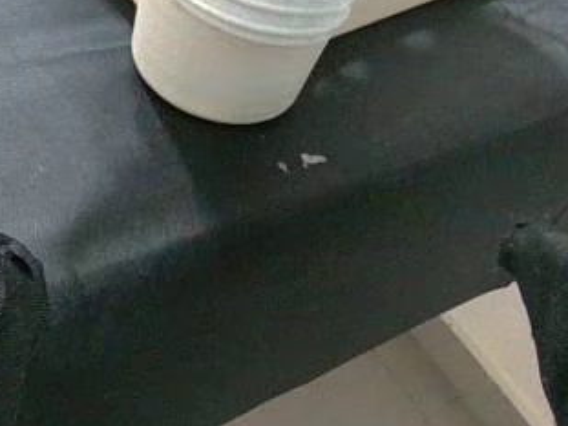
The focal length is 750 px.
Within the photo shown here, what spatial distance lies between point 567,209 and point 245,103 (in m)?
0.19

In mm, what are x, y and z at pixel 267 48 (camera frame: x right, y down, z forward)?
(-5, -45, 202)

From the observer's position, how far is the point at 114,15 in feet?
0.82

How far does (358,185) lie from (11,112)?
10.6 cm

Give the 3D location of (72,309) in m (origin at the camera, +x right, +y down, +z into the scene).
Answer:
(-0.052, 0.024, 0.181)

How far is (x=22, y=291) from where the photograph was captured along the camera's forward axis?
0.09 metres

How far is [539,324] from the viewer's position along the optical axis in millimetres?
100

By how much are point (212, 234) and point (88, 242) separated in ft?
0.11

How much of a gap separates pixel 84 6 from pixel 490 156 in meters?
0.15

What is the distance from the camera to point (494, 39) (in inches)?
11.90

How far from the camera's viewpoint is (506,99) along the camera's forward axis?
0.28m

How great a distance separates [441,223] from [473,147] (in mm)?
31

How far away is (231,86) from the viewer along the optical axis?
0.21 meters

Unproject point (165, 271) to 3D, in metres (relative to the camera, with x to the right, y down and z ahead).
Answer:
(-0.031, 0.016, 0.196)

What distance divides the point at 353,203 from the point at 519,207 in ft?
0.35

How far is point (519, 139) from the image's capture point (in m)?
0.27

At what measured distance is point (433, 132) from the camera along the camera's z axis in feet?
0.84

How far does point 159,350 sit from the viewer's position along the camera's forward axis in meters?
0.21
